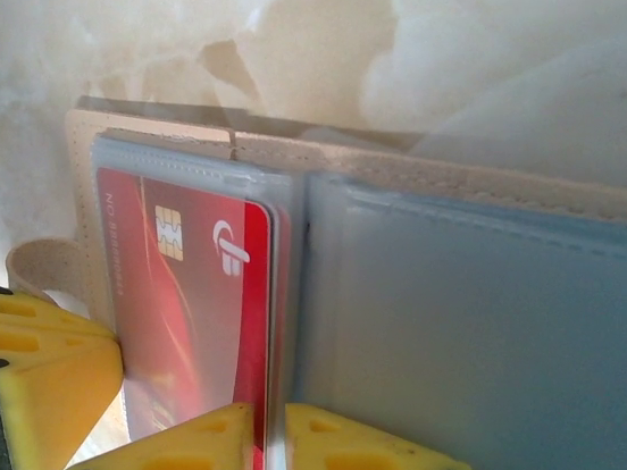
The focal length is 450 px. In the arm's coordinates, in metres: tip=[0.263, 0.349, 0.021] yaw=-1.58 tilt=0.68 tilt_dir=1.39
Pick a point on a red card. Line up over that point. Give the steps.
Red card: at (199, 308)
Where the gripper would land: (270, 424)
Gap right in the picture ≈ -0.017 m
Gap up in the picture ≈ 0.023 m
Picture right, in the arm's axes = (cos(yaw), sin(yaw)) = (cos(-1.58), sin(-1.58)) = (-0.009, -1.000)
Picture up, in the arm's axes = (-sin(yaw), cos(yaw)) = (1.000, -0.009)
Move = gap right · picture right + gap up · picture up = -0.017 · (-0.009, -1.000) + 0.023 · (1.000, -0.009) = (0.023, 0.017) m
Target = tip + move = (0.263, 0.349) + (0.023, 0.017) = (0.286, 0.366) m
Length of the move = √(0.023² + 0.017²) = 0.029 m
Lined up before the move (within 0.02 m)? 0.029 ≥ 0.02, so no
